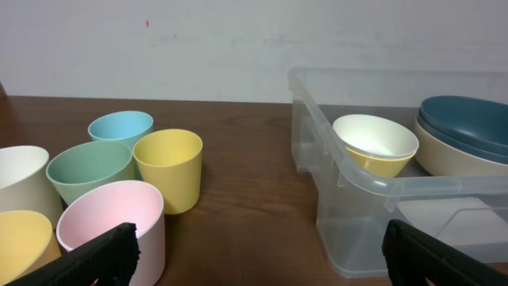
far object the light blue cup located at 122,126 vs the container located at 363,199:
light blue cup
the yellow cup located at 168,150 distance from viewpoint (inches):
13
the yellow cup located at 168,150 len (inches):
4
